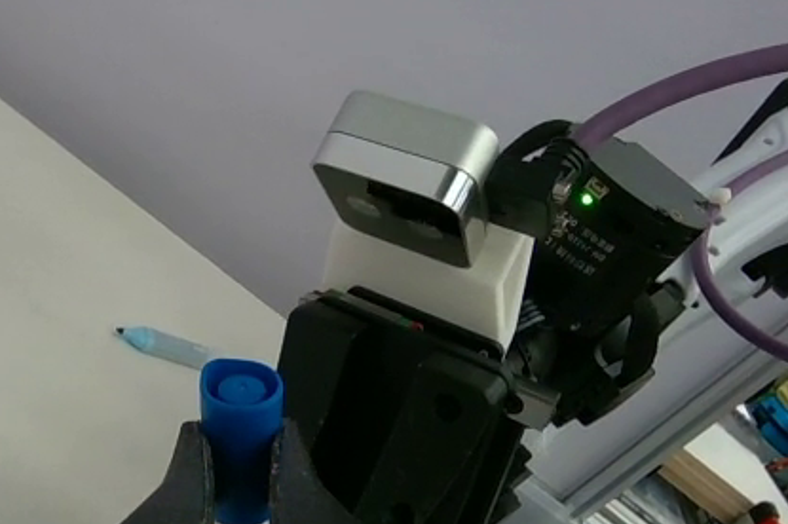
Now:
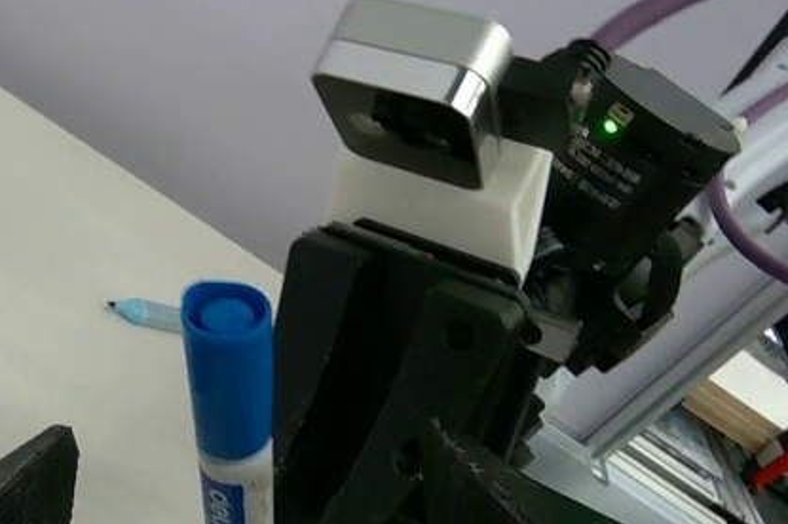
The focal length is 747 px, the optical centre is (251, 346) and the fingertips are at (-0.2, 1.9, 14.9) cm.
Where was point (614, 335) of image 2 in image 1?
[594, 390]
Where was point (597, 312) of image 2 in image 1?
[578, 366]
